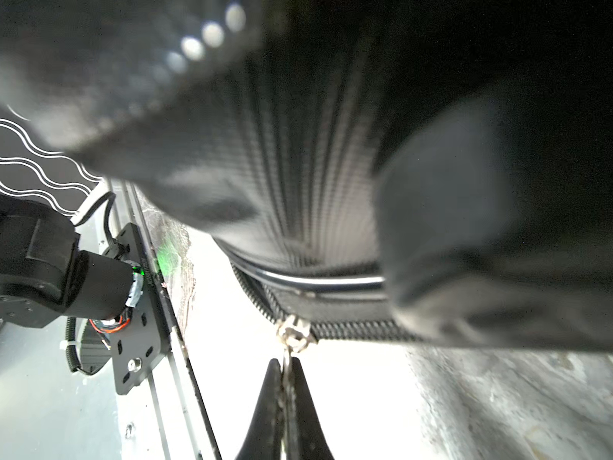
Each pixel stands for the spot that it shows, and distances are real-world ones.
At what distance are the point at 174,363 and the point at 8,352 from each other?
1.338 feet

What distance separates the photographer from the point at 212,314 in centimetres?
23.9

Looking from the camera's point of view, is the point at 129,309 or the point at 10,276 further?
the point at 129,309

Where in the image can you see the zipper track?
[348, 331]

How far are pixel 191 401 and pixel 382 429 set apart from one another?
0.157 m

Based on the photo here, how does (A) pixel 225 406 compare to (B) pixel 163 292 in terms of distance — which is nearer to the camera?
(A) pixel 225 406

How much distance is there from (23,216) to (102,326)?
12.5 centimetres

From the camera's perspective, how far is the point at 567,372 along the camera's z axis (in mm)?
130

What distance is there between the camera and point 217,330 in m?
0.230

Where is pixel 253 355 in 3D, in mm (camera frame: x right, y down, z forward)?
(-44, 93, 205)

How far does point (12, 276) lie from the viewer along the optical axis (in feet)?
0.581

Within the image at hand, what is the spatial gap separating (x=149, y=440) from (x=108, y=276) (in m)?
0.147

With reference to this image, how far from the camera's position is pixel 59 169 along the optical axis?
462mm

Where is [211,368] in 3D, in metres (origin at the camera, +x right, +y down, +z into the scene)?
(-0.083, 0.111, 0.218)

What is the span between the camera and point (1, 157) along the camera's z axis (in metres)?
0.419

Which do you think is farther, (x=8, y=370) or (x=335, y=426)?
(x=8, y=370)

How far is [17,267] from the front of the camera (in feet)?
0.595

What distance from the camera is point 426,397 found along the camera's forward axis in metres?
0.149
